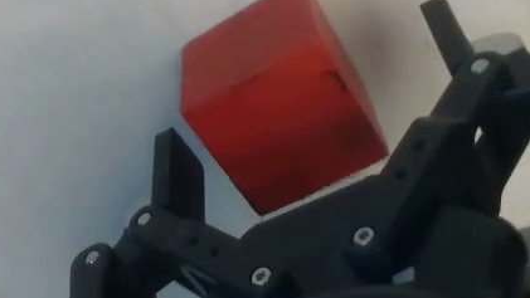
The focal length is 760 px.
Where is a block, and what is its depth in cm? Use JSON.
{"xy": [275, 99], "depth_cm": 23.0}
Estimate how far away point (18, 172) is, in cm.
30.5
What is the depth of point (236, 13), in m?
0.267
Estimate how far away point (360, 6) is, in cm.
26.7
